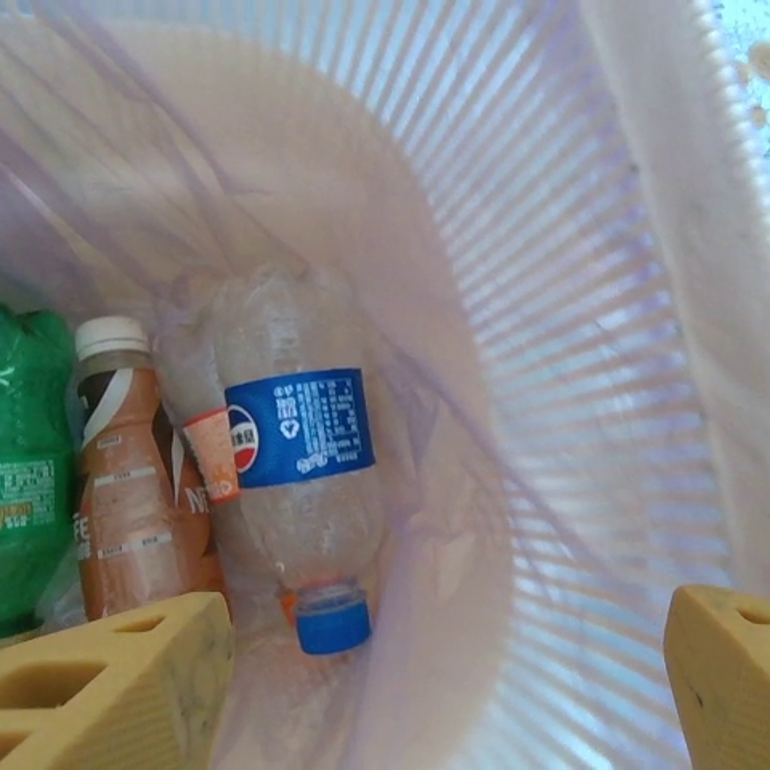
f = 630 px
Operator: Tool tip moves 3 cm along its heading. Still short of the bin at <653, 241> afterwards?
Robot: Yep
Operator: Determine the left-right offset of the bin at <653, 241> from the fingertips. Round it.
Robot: 4 cm to the right
